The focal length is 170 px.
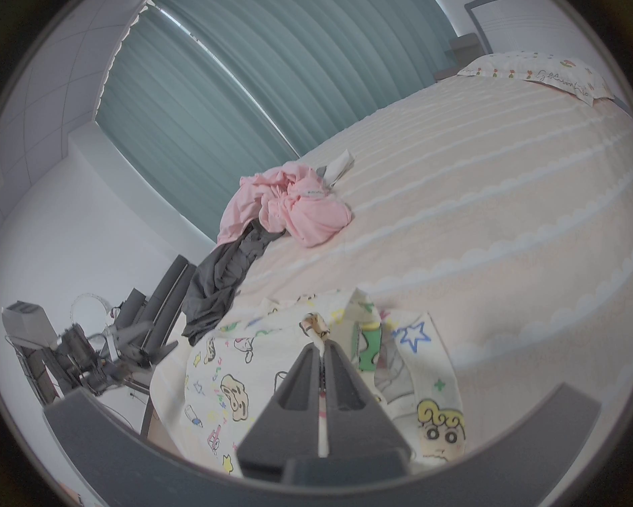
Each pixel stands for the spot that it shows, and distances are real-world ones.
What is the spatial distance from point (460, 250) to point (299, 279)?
0.212m

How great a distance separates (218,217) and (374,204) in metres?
2.168

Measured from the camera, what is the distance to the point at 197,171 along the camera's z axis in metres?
1.511

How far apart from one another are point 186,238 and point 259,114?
69.13 inches

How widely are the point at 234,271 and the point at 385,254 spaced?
0.339 meters

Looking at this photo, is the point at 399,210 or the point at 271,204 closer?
the point at 399,210

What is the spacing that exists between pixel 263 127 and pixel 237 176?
1.832ft

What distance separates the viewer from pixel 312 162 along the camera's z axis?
0.771 metres

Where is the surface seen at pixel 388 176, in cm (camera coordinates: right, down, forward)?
(13.4, -14.4, 29.5)

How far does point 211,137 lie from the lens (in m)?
1.258

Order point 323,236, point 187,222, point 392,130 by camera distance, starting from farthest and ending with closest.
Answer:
point 187,222 > point 392,130 > point 323,236

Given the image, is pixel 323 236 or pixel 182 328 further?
pixel 182 328

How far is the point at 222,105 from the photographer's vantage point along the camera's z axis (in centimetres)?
105.8

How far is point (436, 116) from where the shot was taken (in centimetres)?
34.5

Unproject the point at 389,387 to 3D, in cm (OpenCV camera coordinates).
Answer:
(5.6, 10.2, 10.7)

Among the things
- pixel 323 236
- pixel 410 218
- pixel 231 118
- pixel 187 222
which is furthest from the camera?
pixel 187 222

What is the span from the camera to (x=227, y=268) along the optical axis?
38.0 centimetres

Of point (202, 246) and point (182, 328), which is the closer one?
point (182, 328)

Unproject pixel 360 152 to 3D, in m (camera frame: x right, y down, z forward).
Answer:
(0.135, -0.305, 0.473)

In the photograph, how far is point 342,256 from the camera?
239 millimetres

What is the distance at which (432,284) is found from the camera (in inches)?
5.44

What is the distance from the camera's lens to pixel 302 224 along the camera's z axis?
27.0 cm
